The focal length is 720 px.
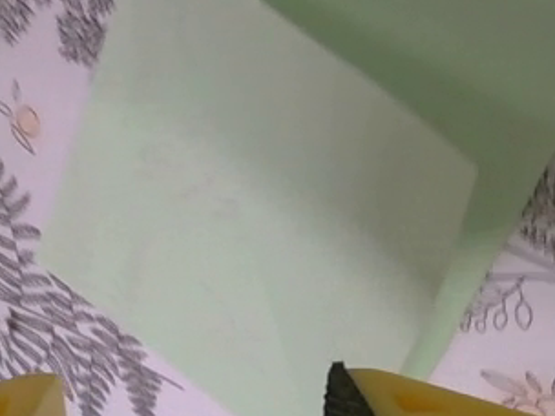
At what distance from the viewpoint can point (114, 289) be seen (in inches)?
6.82

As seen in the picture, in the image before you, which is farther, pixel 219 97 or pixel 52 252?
pixel 52 252

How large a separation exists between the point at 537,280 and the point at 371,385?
0.179 feet

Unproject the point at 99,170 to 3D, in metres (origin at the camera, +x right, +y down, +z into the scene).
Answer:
(-0.043, -0.009, 0.168)

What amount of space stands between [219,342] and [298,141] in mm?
50

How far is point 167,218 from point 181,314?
0.023 m

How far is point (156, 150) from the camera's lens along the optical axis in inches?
6.29

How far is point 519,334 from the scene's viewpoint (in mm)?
133

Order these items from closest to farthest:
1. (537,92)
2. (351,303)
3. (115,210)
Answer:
(537,92) → (351,303) → (115,210)

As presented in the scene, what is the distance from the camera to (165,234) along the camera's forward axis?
163mm

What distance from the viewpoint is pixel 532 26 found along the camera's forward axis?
12.1 centimetres

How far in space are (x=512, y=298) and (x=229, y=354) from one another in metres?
0.062

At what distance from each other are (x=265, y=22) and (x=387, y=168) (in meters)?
0.038

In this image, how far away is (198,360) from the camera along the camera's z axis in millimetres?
166

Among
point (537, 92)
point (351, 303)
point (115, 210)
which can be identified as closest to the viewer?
point (537, 92)

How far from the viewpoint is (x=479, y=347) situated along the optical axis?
137 mm

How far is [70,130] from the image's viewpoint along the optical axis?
0.170 meters

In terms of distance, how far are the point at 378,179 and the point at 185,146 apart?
0.044 m

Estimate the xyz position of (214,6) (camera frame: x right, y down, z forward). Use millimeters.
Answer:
(-13, -42, 146)

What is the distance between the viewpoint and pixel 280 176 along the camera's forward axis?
0.147 metres

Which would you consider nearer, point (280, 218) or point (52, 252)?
point (280, 218)

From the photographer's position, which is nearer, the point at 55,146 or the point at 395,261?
the point at 395,261

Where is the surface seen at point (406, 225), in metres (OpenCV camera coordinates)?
(0.024, 0.003, 0.138)
